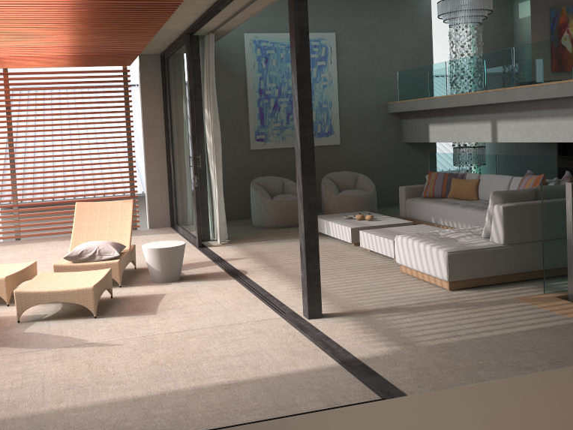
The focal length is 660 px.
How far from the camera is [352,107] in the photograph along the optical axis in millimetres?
12279

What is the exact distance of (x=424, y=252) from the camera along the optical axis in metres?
6.41

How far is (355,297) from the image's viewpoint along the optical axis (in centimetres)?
608

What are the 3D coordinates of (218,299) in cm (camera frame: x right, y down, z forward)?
(-64, 80, 629)

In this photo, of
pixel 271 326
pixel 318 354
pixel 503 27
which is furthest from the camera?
pixel 503 27

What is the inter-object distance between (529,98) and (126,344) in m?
6.28

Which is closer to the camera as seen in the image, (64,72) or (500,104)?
(500,104)

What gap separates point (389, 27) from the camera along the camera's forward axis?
486 inches

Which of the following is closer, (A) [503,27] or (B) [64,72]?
(B) [64,72]

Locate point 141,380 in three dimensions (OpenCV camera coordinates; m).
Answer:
(-0.94, 1.06, 4.32)

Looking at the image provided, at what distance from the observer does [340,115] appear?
12.2 meters

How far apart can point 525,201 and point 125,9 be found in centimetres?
421

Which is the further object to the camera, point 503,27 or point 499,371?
point 503,27

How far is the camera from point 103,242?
23.6 ft

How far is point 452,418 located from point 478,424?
56 mm

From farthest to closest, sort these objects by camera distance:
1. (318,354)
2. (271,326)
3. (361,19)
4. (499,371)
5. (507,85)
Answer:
1. (361,19)
2. (507,85)
3. (271,326)
4. (318,354)
5. (499,371)

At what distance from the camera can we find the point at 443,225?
30.7 feet

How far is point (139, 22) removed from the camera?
6890 millimetres

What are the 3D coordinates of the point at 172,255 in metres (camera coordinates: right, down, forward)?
(-1.21, 0.43, 7.03)

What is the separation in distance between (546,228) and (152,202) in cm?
709

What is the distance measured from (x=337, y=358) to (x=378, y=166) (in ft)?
27.6

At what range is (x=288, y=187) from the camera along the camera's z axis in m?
11.1

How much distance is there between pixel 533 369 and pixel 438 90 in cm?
770
